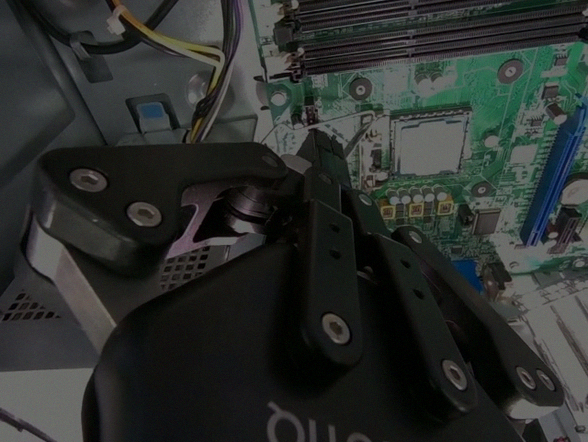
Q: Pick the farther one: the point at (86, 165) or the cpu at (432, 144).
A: The cpu at (432, 144)
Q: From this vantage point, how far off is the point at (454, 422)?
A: 7.2 cm
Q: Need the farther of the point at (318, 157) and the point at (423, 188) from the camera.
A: The point at (423, 188)
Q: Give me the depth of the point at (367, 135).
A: 20.7 cm
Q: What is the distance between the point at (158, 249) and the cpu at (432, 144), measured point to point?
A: 17.7 cm
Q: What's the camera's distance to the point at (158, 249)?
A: 7.2 cm
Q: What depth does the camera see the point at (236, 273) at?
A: 7.8 cm
